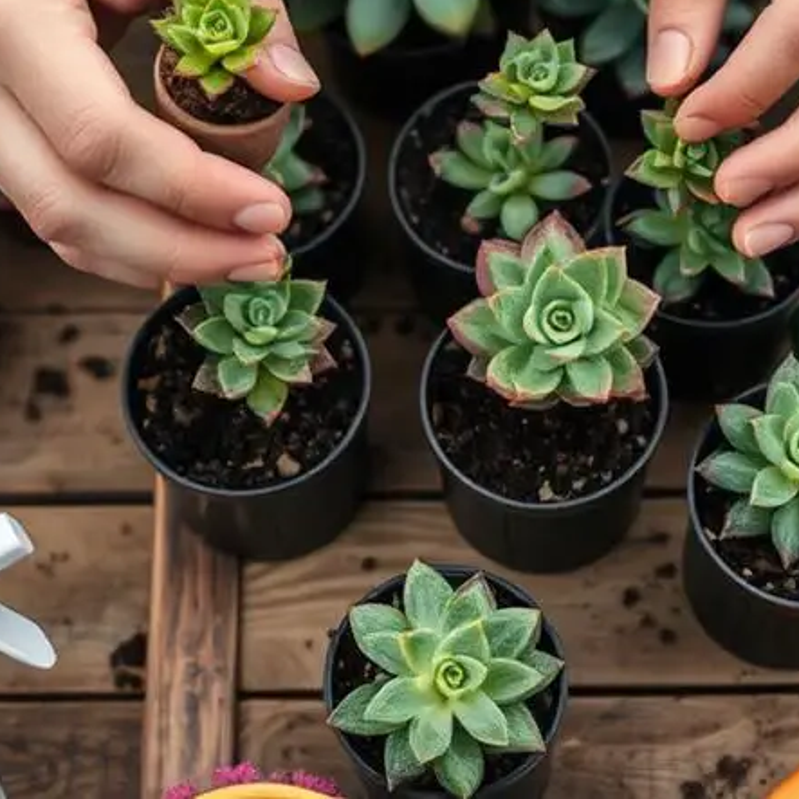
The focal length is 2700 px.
> Report the depth value at the black plastic pot at x=787, y=617. (Unit: m) Return JSON.
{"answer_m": 0.762}
> depth from camera for the potted succulent at x=547, y=401
(Unit: m) Return JSON.
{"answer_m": 0.756}
> Find the distance between point x=686, y=238 and the camera. (Unit: m) Return JSON.
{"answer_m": 0.773}
> Does the gap between the lens and point x=433, y=529 exceed 1 m? Return JSON.
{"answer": false}
> please estimate depth for point x=565, y=466
(Unit: m) Return JSON.
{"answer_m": 0.778}
> Point x=565, y=466 from the potted succulent at x=547, y=401, distance? (Unit: m) Return JSON.
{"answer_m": 0.030}
> Camera distance of point x=691, y=222? (Unit: m) Return JSON.
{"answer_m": 0.770}
